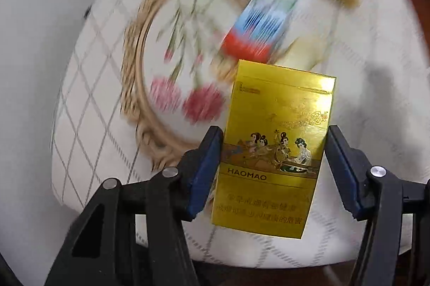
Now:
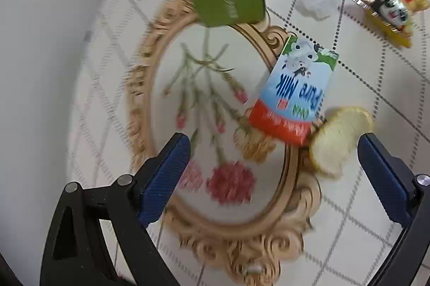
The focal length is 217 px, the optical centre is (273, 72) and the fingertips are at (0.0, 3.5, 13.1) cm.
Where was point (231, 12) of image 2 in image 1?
out of view
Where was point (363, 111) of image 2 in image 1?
[314, 46]
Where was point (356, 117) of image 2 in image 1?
[308, 50]
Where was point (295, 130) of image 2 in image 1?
[256, 48]
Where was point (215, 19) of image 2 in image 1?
out of view
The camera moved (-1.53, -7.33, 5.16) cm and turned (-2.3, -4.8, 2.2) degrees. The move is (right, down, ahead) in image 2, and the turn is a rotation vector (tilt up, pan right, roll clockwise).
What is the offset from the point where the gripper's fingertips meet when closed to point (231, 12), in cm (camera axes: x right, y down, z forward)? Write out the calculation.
Match in image 1: out of view, so can't triangulate
Depth by eye ≈ 20.4 cm
Right of the camera ≈ -4.0 cm
Down from the camera ≈ -5.9 cm
From the fingertips = (right, down, depth) − fingertips = (-4.0, -5.9, 20.4) − (0.0, 3.5, 13.1) = (-4.0, -9.4, 7.3) cm
Is that point where the fingertips would close? no
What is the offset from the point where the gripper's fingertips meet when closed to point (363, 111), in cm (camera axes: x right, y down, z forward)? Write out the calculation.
Match in image 1: (314, 46)
Lens distortion: small
Without the rotation = (314, 46) rotated by (2.3, 4.8, -2.2) degrees = (332, 35)
Shift in y = 35 − 111 = -76 px
Pixels from centre = 35 − 72 = -37 px
Depth = (focal length × move down − pixels from centre × move ahead) / shift = (217 × (-7.33) − (-37) × 5.16) / (-76) = (-1590.61 − (-190.92)) / (-76) = -1399.69 / (-76) = 18.4 cm
Right of the camera ≈ 8.2 cm
Down from the camera ≈ 3.6 cm
From the fingertips = (right, down, depth) − fingertips = (8.2, 3.6, 18.4) − (0.0, 3.5, 13.1) = (8.2, 0.1, 5.3) cm
Is that point where the fingertips would close? no
